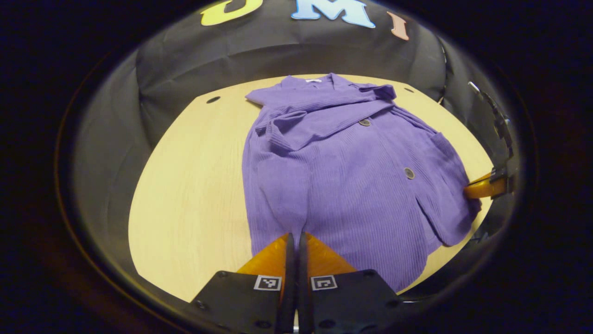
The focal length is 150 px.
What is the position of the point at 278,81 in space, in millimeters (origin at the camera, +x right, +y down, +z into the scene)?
(-75, -413, 500)

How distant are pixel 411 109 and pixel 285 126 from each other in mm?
422

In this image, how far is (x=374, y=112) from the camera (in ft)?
0.880

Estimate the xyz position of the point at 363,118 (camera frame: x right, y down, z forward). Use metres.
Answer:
(0.135, -0.121, 0.263)

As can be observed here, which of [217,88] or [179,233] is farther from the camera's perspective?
[217,88]

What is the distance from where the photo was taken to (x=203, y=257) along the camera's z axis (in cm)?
13.3

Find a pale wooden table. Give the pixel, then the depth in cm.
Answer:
(185,185), 20.5 cm

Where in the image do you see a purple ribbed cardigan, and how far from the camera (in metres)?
(352, 185), 0.184 metres

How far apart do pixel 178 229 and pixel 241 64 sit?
70.5 centimetres

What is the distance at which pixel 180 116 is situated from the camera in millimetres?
405

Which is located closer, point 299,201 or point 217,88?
point 299,201

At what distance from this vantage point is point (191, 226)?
160 mm

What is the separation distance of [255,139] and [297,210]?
0.505 ft

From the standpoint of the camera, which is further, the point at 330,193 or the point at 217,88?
the point at 217,88

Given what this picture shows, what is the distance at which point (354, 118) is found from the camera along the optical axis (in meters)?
0.261

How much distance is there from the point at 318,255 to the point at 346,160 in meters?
0.153

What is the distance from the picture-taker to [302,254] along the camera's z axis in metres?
0.103

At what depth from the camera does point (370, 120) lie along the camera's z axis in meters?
0.265

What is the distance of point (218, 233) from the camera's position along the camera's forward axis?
157 millimetres
